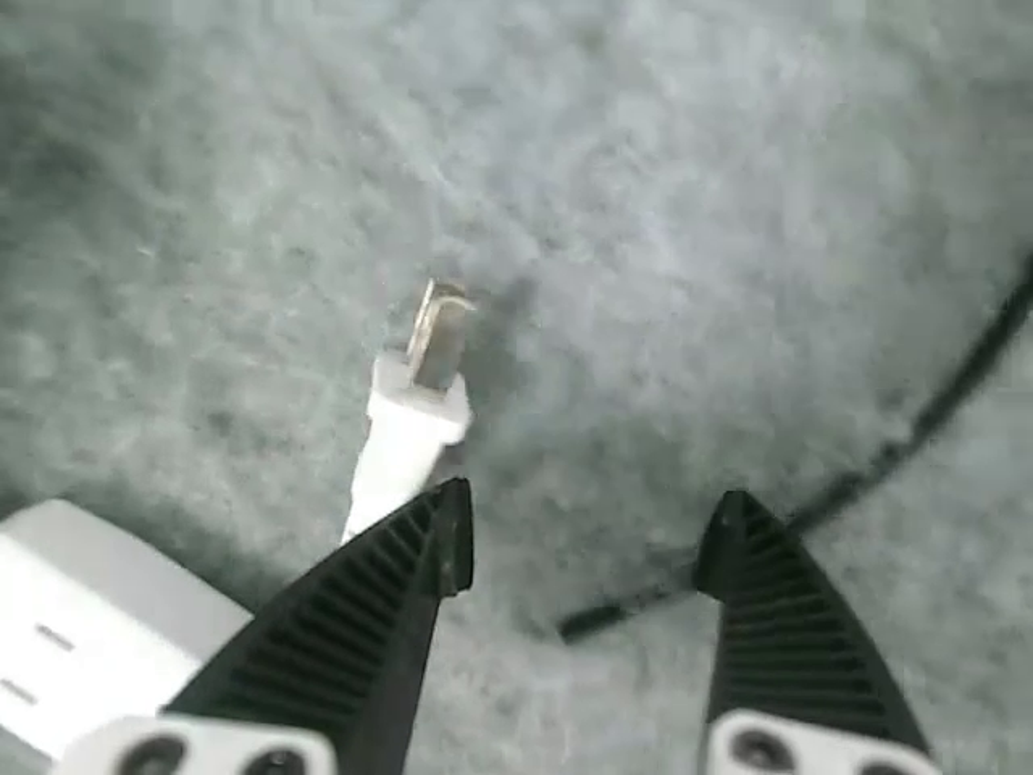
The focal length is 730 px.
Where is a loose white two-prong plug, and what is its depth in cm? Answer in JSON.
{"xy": [418, 406], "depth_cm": 11.6}
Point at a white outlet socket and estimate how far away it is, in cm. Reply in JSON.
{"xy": [71, 622], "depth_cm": 11.3}
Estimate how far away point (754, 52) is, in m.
0.114
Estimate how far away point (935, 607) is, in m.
0.138
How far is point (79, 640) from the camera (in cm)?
11.3
